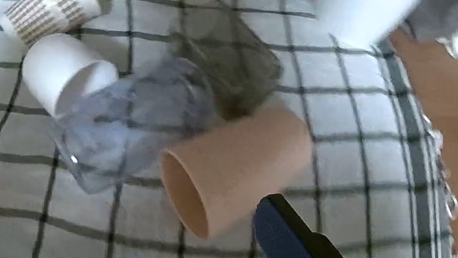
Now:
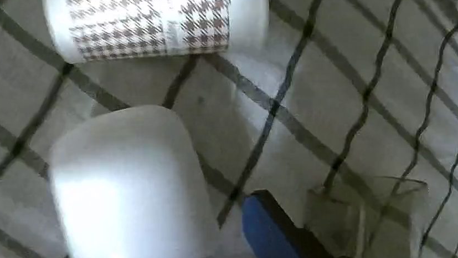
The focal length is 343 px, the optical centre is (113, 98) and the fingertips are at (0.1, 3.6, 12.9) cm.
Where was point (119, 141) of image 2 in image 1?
[47, 42]
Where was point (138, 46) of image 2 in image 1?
[45, 25]
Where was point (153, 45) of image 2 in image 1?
[53, 25]
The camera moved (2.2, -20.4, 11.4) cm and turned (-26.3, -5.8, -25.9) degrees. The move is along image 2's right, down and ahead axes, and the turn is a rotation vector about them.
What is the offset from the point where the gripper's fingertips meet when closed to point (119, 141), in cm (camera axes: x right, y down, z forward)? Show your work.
Match in image 1: (47, 42)
Lens distortion: small
Without the rotation = (47, 42) rotated by (26.3, 5.8, 25.9) degrees = (149, -162)
Disparity in y = -162 - 141 = -303 px
Pixels from centre = -162 - 98 = -260 px
Depth = (focal length × move down - pixels from centre × move ahead) / disparity = (343 × (-20.4) - (-260) × 11.4) / (-303) = (-6997.2 - (-2964)) / (-303) = -4033.2 / (-303) = 13.3 cm
Right of the camera = (x - centre x) × depth / focal length = (119 - 113) × 13.3 / 343 = 0.2 cm
Down from the camera = (y - centre y) × depth / focal length = (141 - 98) × 13.3 / 343 = 1.7 cm
Offset = (right, down, depth) - fingertips = (0.2, 1.7, 13.3) - (0.1, 3.6, 12.9) = (0.1, -1.9, 0.4) cm
If I closed now, would that point be between the fingertips? no
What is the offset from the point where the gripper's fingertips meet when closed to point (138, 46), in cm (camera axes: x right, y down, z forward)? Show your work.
Match in image 1: (45, 25)
Lens distortion: small
Without the rotation = (45, 25) rotated by (26.3, 5.8, 25.9) degrees = (157, -188)
Disparity in y = -188 - 46 = -234 px
Pixels from centre = -188 - 98 = -286 px
Depth = (focal length × move down - pixels from centre × move ahead) / disparity = (343 × (-20.4) - (-286) × 11.4) / (-234) = (-6997.2 - (-3260.4)) / (-234) = -3736.8 / (-234) = 16.0 cm
Right of the camera = (x - centre x) × depth / focal length = (138 - 113) × 16.0 / 343 = 1.2 cm
Down from the camera = (y - centre y) × depth / focal length = (46 - 98) × 16.0 / 343 = -2.4 cm
Offset = (right, down, depth) - fingertips = (1.2, -2.4, 16.0) - (0.1, 3.6, 12.9) = (1.1, -6.0, 3.1) cm
If I closed now, would that point be between the fingertips? no
